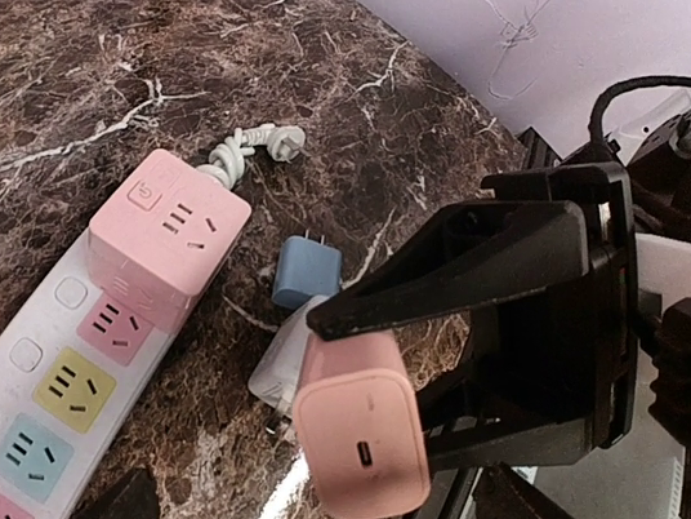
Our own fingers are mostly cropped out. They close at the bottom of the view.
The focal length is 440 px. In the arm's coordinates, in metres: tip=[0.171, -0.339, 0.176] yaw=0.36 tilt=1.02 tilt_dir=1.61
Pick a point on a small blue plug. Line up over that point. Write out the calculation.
Small blue plug: at (306, 273)
Where the gripper would land: (318, 494)
Gap right in the picture ≈ 0.058 m (measured in the arm's xy plane; from this camera angle, the point appears left of the landing spot)
Gap up in the picture ≈ 0.137 m
Picture right, in the arm's axes = (cos(yaw), sin(yaw)) = (cos(0.36), sin(0.36)) = (0.936, 0.352)
Picture up, in the arm's axes = (-sin(yaw), cos(yaw)) = (-0.352, 0.936)
Move = gap right · picture right + gap up · picture up = 0.058 · (0.936, 0.352) + 0.137 · (-0.352, 0.936) = (0.006, 0.149) m
Goal = tip + move = (0.171, -0.339) + (0.006, 0.149) = (0.177, -0.190) m
Distance to move = √(0.006² + 0.149²) = 0.149 m
Lined up already (within 0.02 m)? 0.149 ≥ 0.02, so no
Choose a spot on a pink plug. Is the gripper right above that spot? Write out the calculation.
Pink plug: at (364, 439)
Where the gripper would land: (318, 494)
Gap right in the picture ≈ 0.006 m
Gap up in the picture ≈ 0.012 m
Picture right, in the arm's axes = (cos(yaw), sin(yaw)) = (cos(0.36), sin(0.36)) = (0.936, 0.352)
Picture up, in the arm's axes = (-sin(yaw), cos(yaw)) = (-0.352, 0.936)
Move = gap right · picture right + gap up · picture up = 0.006 · (0.936, 0.352) + 0.012 · (-0.352, 0.936) = (0.001, 0.013) m
Goal = tip + move = (0.171, -0.339) + (0.001, 0.013) = (0.172, -0.326) m
Distance to move = √(0.001² + 0.013²) = 0.013 m
Lined up (within 0.02 m)? 0.013 < 0.02, so yes
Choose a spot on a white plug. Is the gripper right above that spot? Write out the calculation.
White plug: at (279, 368)
Where the gripper would land: (318, 494)
Gap right in the picture ≈ 0.031 m (measured in the arm's xy plane; from this camera angle, the point appears left of the landing spot)
Gap up in the picture ≈ 0.063 m
Picture right, in the arm's axes = (cos(yaw), sin(yaw)) = (cos(0.36), sin(0.36)) = (0.936, 0.352)
Picture up, in the arm's axes = (-sin(yaw), cos(yaw)) = (-0.352, 0.936)
Move = gap right · picture right + gap up · picture up = 0.031 · (0.936, 0.352) + 0.063 · (-0.352, 0.936) = (0.007, 0.070) m
Goal = tip + move = (0.171, -0.339) + (0.007, 0.070) = (0.178, -0.269) m
Distance to move = √(0.007² + 0.070²) = 0.070 m
Lined up (within 0.02 m)? 0.070 ≥ 0.02, so no
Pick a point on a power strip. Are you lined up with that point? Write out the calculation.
Power strip: at (40, 426)
Where the gripper would land: (318, 494)
Gap right in the picture ≈ -0.084 m
Gap up in the picture ≈ 0.019 m
Picture right, in the arm's axes = (cos(yaw), sin(yaw)) = (cos(0.36), sin(0.36)) = (0.936, 0.352)
Picture up, in the arm's axes = (-sin(yaw), cos(yaw)) = (-0.352, 0.936)
Move = gap right · picture right + gap up · picture up = -0.084 · (0.936, 0.352) + 0.019 · (-0.352, 0.936) = (-0.085, -0.012) m
Goal = tip + move = (0.171, -0.339) + (-0.085, -0.012) = (0.086, -0.351) m
Distance to move = √((-0.085)² + (-0.012)²) = 0.086 m
Lined up (within 0.02 m)? 0.086 ≥ 0.02, so no
